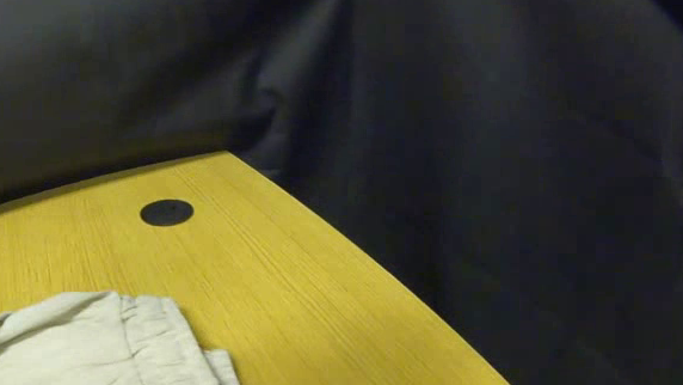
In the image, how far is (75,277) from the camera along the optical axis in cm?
23.4

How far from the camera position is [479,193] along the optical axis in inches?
22.84

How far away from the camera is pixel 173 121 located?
44.5 centimetres

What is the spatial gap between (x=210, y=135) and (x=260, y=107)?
0.093 metres

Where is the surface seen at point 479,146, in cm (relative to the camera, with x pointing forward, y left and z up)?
(57.5, -21.9, 9.2)

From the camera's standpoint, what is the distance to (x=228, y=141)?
1.731 feet

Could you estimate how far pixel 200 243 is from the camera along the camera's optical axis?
0.309 meters

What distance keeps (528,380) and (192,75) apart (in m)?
0.708

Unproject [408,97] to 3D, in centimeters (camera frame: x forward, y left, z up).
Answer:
(61.8, -12.0, 18.1)

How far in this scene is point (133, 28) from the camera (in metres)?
0.347

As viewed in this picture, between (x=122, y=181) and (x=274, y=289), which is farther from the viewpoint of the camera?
(x=122, y=181)

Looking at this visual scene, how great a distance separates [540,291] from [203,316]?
505 mm

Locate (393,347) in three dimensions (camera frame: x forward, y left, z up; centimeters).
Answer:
(22.9, -3.9, -10.9)

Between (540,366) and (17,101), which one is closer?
(17,101)

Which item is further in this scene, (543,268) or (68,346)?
(543,268)

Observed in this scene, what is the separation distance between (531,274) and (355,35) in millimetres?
504

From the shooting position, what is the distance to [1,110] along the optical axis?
0.889 ft

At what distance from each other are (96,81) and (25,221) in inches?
7.52

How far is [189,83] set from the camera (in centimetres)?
43.9

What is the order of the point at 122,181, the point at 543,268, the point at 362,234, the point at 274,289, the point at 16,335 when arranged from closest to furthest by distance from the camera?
the point at 16,335 → the point at 274,289 → the point at 122,181 → the point at 543,268 → the point at 362,234

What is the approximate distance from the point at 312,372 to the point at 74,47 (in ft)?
1.326

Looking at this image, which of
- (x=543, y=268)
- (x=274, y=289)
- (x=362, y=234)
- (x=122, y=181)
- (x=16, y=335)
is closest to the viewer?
(x=16, y=335)

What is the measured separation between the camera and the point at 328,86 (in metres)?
0.629
